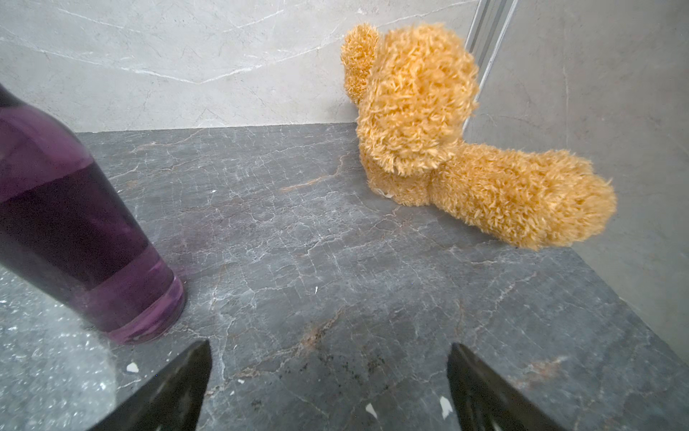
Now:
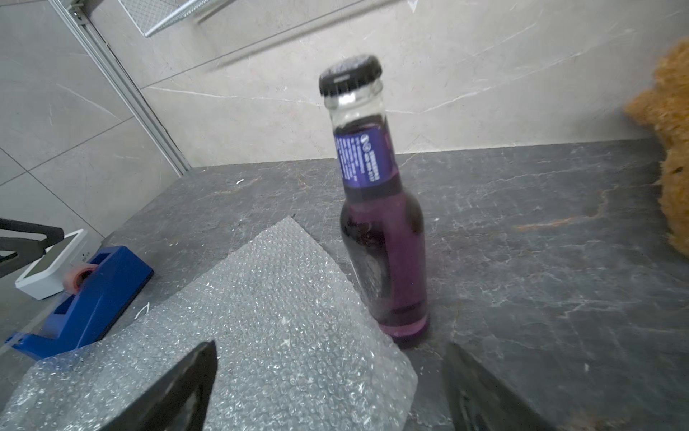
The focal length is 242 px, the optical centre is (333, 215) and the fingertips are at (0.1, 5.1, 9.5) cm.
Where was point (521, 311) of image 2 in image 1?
[276, 260]
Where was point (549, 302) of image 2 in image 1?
[298, 245]
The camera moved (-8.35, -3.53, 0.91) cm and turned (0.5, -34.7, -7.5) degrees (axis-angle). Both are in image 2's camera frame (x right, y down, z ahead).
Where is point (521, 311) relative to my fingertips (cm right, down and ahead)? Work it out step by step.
Same point in image 1: (276, 260)
Lens distortion: small
Without the rotation = (276, 260) rotated by (-0.5, 34.7, 7.5) degrees = (422, 266)
Shift in x = 422 - 521 = -99 px
Pixels from centre = 422 - 333 = 89 px
Depth = (focal length * move right - pixels from centre * move ahead) / shift = (242 * (-8.35) - 89 * 0.91) / (-99) = (-2020.7 - 80.99) / (-99) = -2101.69 / (-99) = 21.2 cm
Right of the camera: about 16.6 cm
Down from the camera: about 7.9 cm
Offset = (right, down, depth) - fingertips = (16.6, 7.9, 21.2) - (0.1, 5.1, 9.5) = (16.5, 2.8, 11.7) cm
Between the fingers? no
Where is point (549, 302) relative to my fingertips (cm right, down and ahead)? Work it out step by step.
Same point in image 1: (298, 245)
Lens distortion: small
Without the rotation = (298, 245) rotated by (-0.5, 34.7, 7.5) degrees = (449, 256)
Shift in x = 449 - 549 = -100 px
Pixels from centre = 449 - 333 = 116 px
Depth = (focal length * move right - pixels from centre * move ahead) / shift = (242 * (-8.35) - 116 * 0.91) / (-100) = (-2020.7 - 105.56) / (-100) = -2126.26 / (-100) = 21.3 cm
Right of the camera: about 19.2 cm
Down from the camera: about 7.2 cm
Offset = (right, down, depth) - fingertips = (19.2, 7.2, 21.3) - (0.1, 5.1, 9.5) = (19.1, 2.1, 11.8) cm
Between the fingers? no
